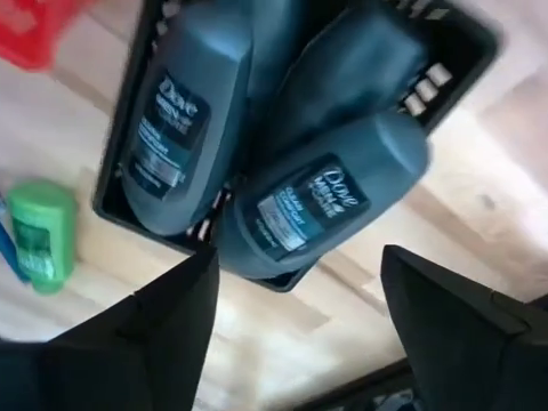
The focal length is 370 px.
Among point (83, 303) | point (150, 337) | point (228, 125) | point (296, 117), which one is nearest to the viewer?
point (150, 337)

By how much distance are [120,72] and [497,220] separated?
0.235 meters

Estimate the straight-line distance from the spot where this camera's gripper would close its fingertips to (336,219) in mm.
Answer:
38

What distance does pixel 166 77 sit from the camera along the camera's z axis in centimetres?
12.4

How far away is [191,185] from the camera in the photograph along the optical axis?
0.147m

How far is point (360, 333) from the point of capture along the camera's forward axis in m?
0.314

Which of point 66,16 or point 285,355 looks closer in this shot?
point 66,16

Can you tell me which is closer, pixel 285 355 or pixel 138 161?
pixel 138 161

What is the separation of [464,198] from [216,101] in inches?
6.58

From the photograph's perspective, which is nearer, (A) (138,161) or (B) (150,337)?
(B) (150,337)

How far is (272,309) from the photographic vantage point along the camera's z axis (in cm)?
30.7

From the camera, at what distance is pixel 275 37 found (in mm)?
135

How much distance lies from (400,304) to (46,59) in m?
0.149

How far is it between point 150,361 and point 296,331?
0.277m

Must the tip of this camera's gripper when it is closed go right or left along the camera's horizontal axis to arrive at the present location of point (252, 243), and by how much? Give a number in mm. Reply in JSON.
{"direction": "left", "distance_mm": 19}

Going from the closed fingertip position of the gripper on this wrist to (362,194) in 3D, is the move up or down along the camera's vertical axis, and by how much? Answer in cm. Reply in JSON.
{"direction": "up", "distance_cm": 2.2}

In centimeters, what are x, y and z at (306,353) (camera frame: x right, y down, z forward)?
(3.0, 13.6, 34.2)

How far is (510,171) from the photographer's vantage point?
0.678 feet

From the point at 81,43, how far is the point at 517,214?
26.3cm

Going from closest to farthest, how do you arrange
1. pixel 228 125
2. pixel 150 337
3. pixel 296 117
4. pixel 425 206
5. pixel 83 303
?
pixel 150 337 < pixel 228 125 < pixel 296 117 < pixel 425 206 < pixel 83 303

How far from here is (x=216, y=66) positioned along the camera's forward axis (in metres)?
0.117

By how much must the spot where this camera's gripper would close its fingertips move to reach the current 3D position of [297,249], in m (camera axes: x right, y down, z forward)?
(-0.001, 0.000, 0.045)

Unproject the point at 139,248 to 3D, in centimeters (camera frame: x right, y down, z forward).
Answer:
(-10.0, 3.2, 27.8)

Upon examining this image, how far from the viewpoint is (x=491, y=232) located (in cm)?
23.4

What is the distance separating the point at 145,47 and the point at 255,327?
10.01 inches

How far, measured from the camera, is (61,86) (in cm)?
20.4

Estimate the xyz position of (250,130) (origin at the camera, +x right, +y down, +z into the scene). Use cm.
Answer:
(-1.0, -3.1, 15.7)
